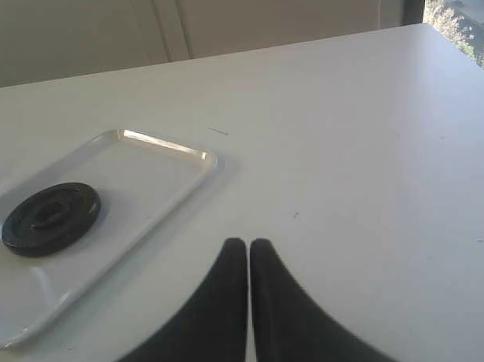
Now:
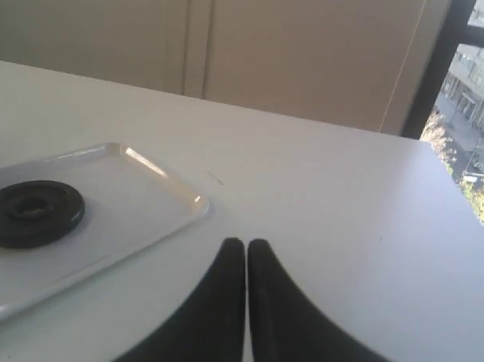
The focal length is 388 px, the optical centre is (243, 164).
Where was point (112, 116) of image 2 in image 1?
[102, 105]
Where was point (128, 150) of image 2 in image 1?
[126, 132]
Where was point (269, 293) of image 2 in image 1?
on the gripper
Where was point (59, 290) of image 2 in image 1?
[97, 279]
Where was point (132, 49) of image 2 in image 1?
[104, 35]
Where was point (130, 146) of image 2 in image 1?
[126, 128]
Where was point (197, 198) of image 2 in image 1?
[203, 155]
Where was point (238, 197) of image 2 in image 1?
[243, 142]
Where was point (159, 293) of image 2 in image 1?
[190, 253]
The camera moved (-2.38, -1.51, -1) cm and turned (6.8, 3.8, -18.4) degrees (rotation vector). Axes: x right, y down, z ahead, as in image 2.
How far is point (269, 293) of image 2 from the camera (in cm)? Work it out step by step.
In image 1: it moves with the camera, so can't triangulate
Depth ≈ 8.4 cm
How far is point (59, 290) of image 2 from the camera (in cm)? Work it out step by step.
In image 1: (97, 279)
Lens distortion: small
Without the rotation = (97, 279) rotated by (-6.8, -3.8, 18.4) degrees = (22, 274)
Parallax in x = 22 - 59 = -37 px
Pixels from centre = 22 - 243 = -221 px
Depth = (focal length · move right - pixels from centre · move ahead) / parallax = (388 · (-2.38) - (-221) · (-1)) / (-37) = (-923.44 - 221) / (-37) = -1144.44 / (-37) = 30.9 cm
